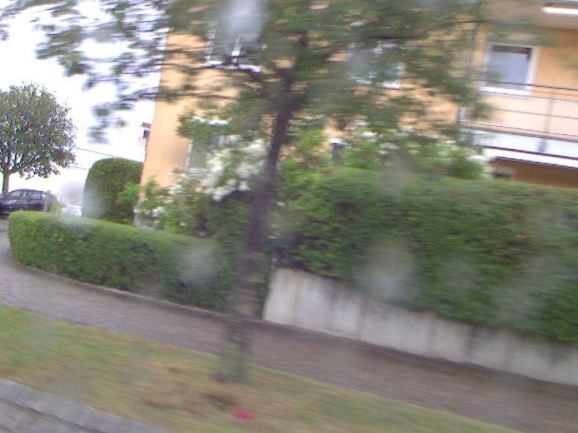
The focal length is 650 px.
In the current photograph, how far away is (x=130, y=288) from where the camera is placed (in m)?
11.0

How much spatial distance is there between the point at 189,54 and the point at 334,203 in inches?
180

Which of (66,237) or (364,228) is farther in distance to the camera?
(66,237)

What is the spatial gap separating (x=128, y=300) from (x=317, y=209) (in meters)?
3.45

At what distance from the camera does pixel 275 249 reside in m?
9.91

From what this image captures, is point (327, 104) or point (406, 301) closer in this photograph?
point (327, 104)

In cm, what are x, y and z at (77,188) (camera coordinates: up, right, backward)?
(238, -1905, -5664)

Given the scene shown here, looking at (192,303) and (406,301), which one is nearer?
(406,301)

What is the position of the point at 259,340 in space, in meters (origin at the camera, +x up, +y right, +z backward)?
(-1.63, -0.42, -8.88)

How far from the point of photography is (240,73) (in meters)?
4.60

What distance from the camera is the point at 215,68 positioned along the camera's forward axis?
5.17 meters

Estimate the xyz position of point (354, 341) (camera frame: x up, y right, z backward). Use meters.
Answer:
(-1.74, 0.92, -9.49)

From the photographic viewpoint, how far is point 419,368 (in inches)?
327

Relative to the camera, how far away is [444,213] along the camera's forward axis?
8.56 metres

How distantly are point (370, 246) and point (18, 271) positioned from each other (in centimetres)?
730

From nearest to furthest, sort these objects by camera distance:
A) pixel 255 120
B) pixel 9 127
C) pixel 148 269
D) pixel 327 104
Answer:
pixel 327 104 → pixel 255 120 → pixel 148 269 → pixel 9 127

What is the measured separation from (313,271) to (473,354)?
2.43 meters

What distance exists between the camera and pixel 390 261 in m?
8.86

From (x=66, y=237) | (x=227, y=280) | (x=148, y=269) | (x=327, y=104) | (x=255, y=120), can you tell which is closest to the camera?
(x=327, y=104)

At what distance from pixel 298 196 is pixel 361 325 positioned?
2234 millimetres

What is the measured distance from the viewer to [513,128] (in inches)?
581

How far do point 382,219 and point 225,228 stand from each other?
250 centimetres

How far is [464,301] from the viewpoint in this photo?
8507mm
